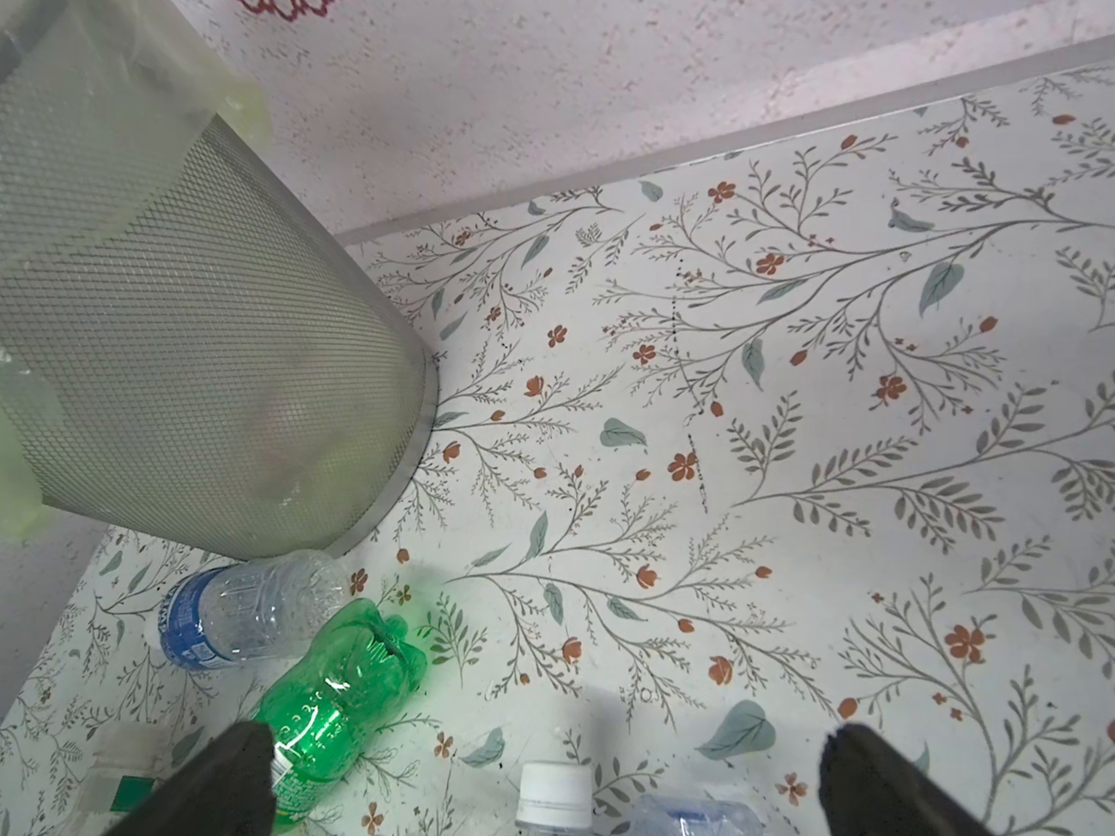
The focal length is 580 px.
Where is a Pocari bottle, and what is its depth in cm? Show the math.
Location: (240, 612)
Opposite edges: (159, 631), (349, 594)
Apparent span = sqrt((349 - 159)^2 + (631 - 594)^2) = 194 px
Physical span: about 12.5 cm
Distance = focal length * physical span / apparent span = 580 * 12.5 / 194 = 37.4 cm
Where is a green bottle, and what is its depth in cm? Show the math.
Location: (354, 681)
Opposite edges: (281, 677), (363, 747)
Apparent span = sqrt((363 - 281)^2 + (747 - 677)^2) = 108 px
Physical span: about 5.8 cm
Distance = focal length * physical span / apparent span = 580 * 5.8 / 108 = 31.1 cm
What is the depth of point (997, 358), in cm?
27.1
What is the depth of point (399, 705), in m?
0.330
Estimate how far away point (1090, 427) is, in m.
0.242
